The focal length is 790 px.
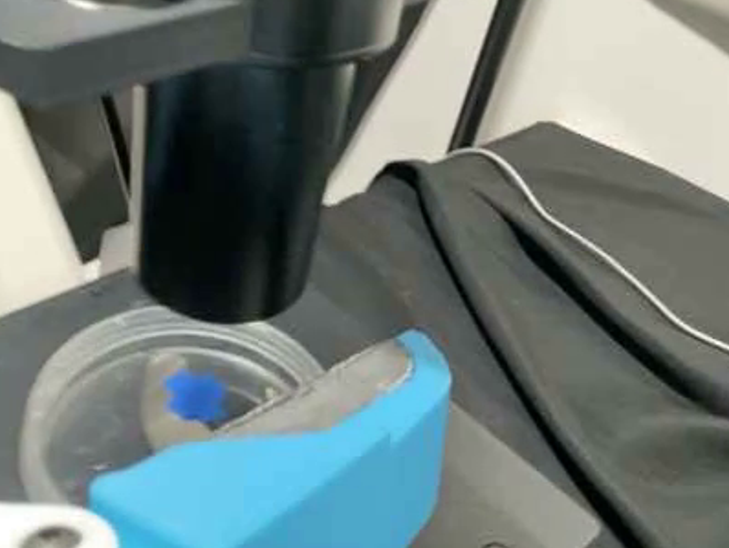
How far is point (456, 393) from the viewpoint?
22.44 inches

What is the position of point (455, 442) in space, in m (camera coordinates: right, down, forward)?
(0.031, 0.059, 0.284)

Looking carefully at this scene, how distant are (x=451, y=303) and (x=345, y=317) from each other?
0.341m

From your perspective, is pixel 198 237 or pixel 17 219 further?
pixel 17 219

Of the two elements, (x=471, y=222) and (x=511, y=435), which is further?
(x=471, y=222)

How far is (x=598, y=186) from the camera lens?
87.6 cm

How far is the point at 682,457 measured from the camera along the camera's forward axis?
57.0 cm

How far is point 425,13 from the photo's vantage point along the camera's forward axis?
3.656 ft

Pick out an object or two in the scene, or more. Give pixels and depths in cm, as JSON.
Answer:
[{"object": "round petri dish", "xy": [57, 424], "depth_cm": 24.0}]

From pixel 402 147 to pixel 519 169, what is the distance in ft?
1.263

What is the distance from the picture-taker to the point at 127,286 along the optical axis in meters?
0.312

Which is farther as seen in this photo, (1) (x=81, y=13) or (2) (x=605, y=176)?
(2) (x=605, y=176)

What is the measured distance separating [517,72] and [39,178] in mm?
809

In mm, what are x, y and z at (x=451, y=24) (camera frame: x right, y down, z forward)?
(118, -341, 1094)

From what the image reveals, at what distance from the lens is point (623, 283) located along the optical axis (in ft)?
2.380

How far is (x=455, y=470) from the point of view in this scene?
27.5 cm

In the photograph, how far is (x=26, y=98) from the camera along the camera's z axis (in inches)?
4.46

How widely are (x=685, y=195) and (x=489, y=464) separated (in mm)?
701
